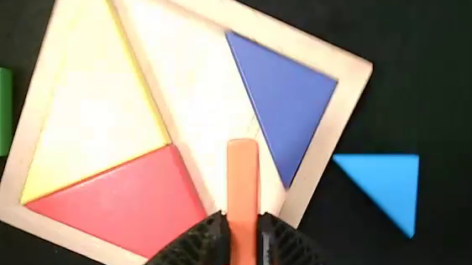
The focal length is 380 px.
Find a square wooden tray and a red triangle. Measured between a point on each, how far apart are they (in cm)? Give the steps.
Square wooden tray: pixel (346, 70), depth ≈ 15.3 cm
Red triangle: pixel (135, 206), depth ≈ 16.3 cm
Gap across the image ≈ 10.4 cm
Depth gap = 16.3 − 15.3 = 1.0 cm
Straight-line distance = √(gap across the image² + depth gap²) = √(10.4² + 1.0²) = 10.4 cm
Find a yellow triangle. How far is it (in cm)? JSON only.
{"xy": [102, 122], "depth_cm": 15.9}
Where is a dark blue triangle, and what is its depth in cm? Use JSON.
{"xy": [281, 92], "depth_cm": 15.3}
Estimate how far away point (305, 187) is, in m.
0.160
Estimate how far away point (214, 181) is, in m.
0.163
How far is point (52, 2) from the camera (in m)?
0.155
